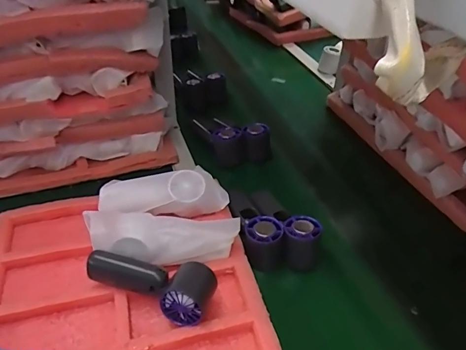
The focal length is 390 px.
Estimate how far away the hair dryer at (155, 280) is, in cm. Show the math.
Edge pixels: (91, 252), (205, 309)
Actual size ≈ 15.7 cm
Size in the image = √((205 − 91)² + (309 − 252)²) = 127 px
Depth = focal length × actual size ÷ size in the image = 390 × 15.7 ÷ 127 = 48.2 cm
